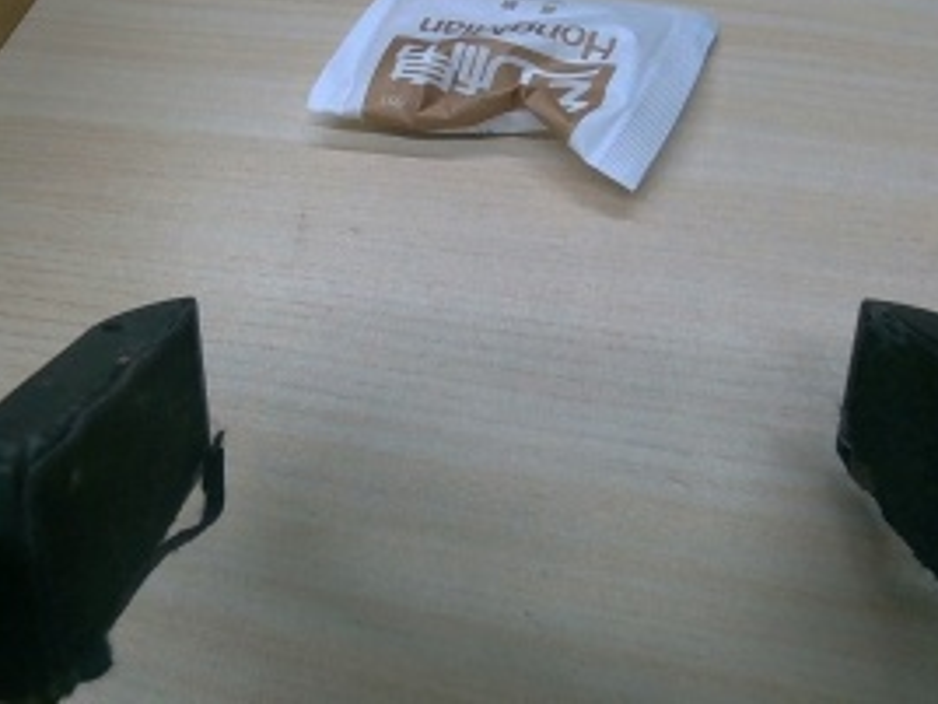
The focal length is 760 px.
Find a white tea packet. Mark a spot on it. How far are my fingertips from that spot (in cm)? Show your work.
Where the fingertips would meet: at (517, 327), depth ≈ 11.2 cm
White tea packet: at (481, 54), depth ≈ 14.3 cm
Ahead = object depth - fingertip depth = 14.3 - 11.2 = 3.1 cm
Right of the fingertips ≈ -0.4 cm
Down from the fingertips ≈ -4.9 cm
Straight-line distance = √(ahead² + right² + down²) = √(3.1² + (-0.4)² + (-4.9)²) = 5.8 cm
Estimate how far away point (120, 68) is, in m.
0.16
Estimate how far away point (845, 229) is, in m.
0.13
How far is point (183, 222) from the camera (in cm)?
14.0
